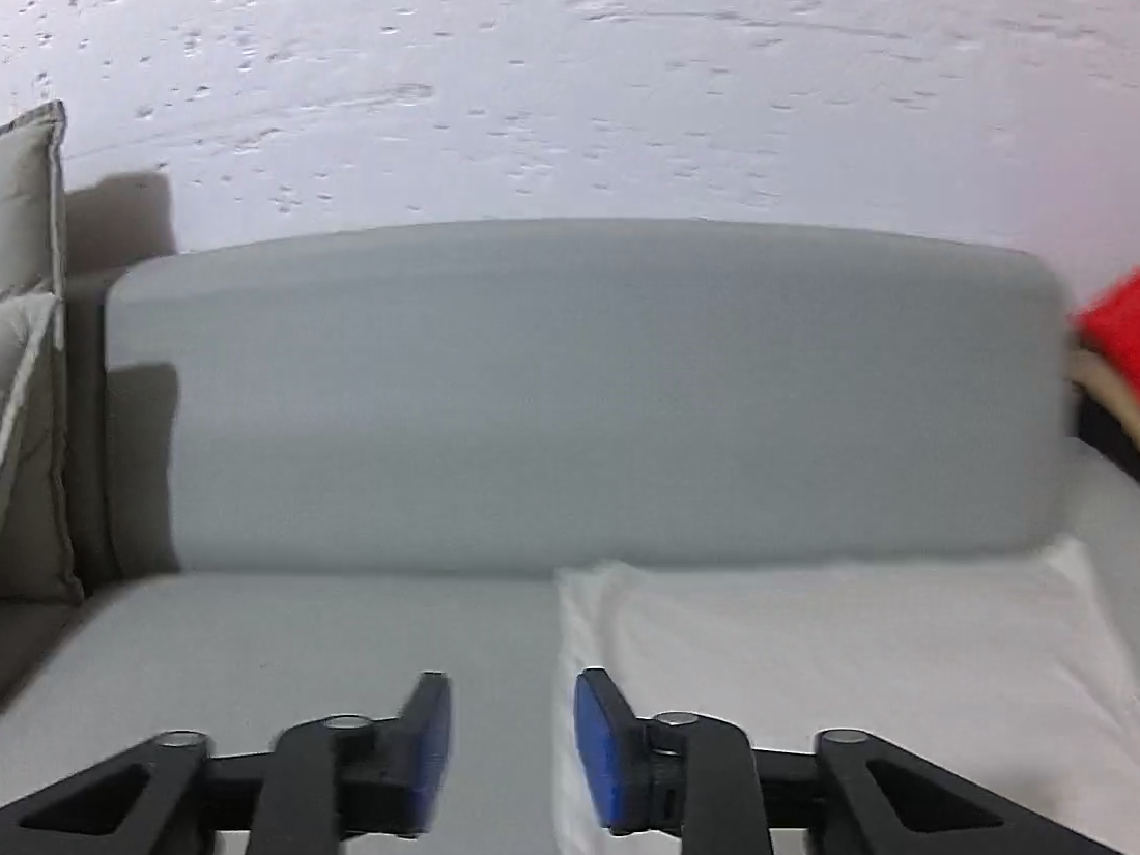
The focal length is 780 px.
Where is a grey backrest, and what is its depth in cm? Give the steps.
Position in the image: (435, 398)
Edges: (582, 221), (585, 563)
Size in the image = √((585 − 582)² + (563 − 221)²) = 342 px
Real size ≈ 26.4 cm
Depth = focal length × real size ÷ size in the image = 780 × 26.4 ÷ 342 = 60.2 cm
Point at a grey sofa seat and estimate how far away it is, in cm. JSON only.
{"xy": [234, 660], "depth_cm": 51.6}
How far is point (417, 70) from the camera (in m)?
0.587
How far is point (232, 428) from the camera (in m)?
0.598
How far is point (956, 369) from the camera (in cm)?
54.6
